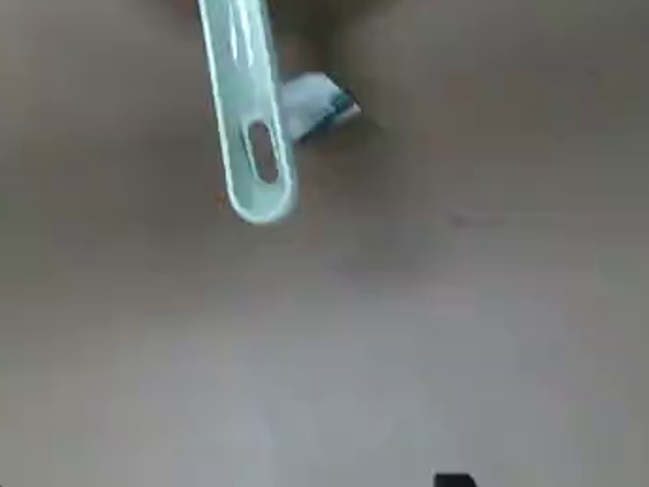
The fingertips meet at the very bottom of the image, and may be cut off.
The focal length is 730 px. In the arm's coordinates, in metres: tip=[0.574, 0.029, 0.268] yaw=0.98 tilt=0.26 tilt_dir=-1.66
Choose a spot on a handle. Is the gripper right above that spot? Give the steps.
Handle: at (260, 183)
Going straight down, the gripper lands at: (359, 213)
Gap right in the image ≈ -0.037 m
Gap up in the image ≈ 0.030 m
Image right, in the arm's axes = (cos(yaw), sin(yaw)) = (cos(0.98), sin(0.98)) = (0.557, 0.830)
Image up, in the arm's axes = (-sin(yaw), cos(yaw)) = (-0.830, 0.557)
Move = gap right · image right + gap up · image up = -0.037 · (0.557, 0.830) + 0.030 · (-0.830, 0.557) = (-0.046, -0.014) m
New position = tip + move = (0.574, 0.029) + (-0.046, -0.014) = (0.528, 0.015) m
Distance to move = √((-0.046)² + (-0.014)²) = 0.048 m
Lined up (within 0.02 m)? 0.048 ≥ 0.02, so no
